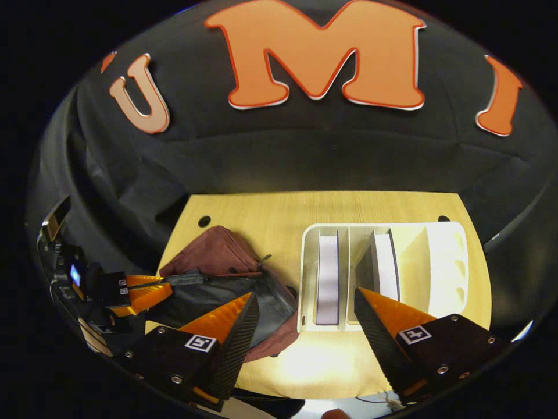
Input: Please tell me the depth of the spot at (351, 235) as seen from the camera. Measure in mm. Number only.
Output: 352
Input: Please report the distance between the lens and the spot at (325, 181). Measure in mm. Number only.
Output: 556
Input: Nearer to camera: the spot at (329, 227), or the spot at (336, 188)?
Output: spot at (329, 227)
Input: Tell me how far into the scene the spot at (176, 261) sits, measured from the camera. Measure in mm. Number only.
Output: 452
